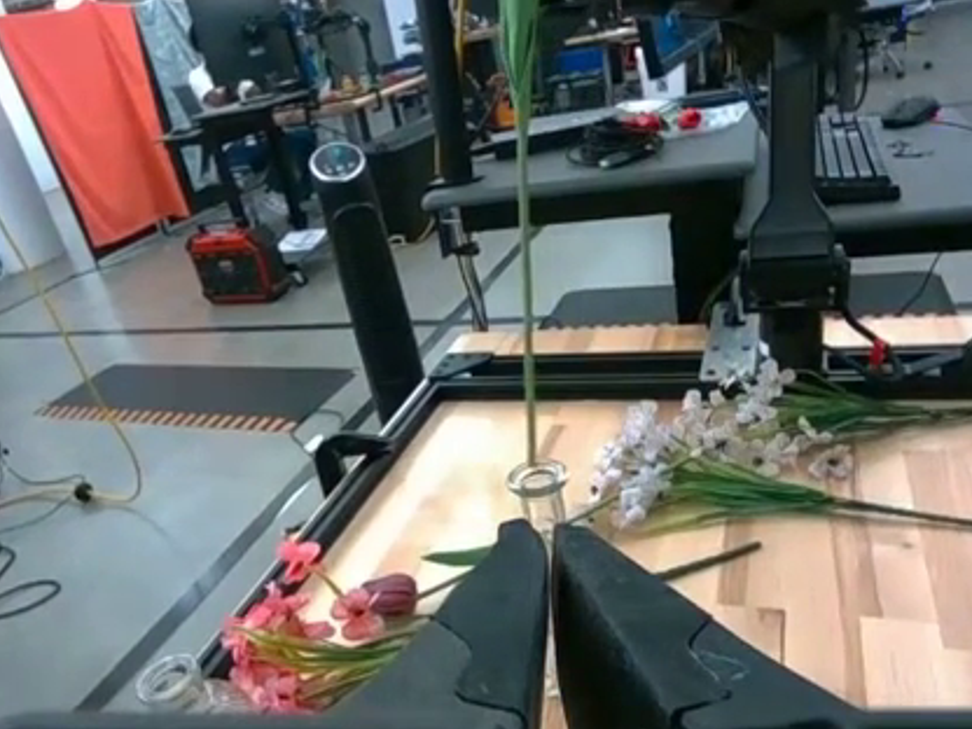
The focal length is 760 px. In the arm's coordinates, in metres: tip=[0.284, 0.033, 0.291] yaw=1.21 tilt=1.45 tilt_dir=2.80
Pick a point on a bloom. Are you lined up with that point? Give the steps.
Bloom: pixel (297, 554)
Going straight down, the gripper lands: below the picture
Error right in the picture: about -0.167 m
Error up in the picture: about 0.318 m
Picture right, in the arm's axes = (cos(yaw), sin(yaw)) = (cos(1.21), sin(1.21)) = (0.353, 0.936)
Picture up, in the arm's axes = (-sin(yaw), cos(yaw)) = (-0.936, 0.353)
Move = error right * picture right + error up * picture up = -0.167 * (0.353, 0.936) + 0.318 * (-0.936, 0.353) = (-0.357, -0.044) m
New position = tip + move = (0.284, 0.033) + (-0.357, -0.044) = (-0.073, -0.011) m
Length of the move = sqrt((-0.357)^2 + (-0.044)^2) = 0.360 m
Lined up (within 0.02 m)? 0.360 >= 0.02, so no
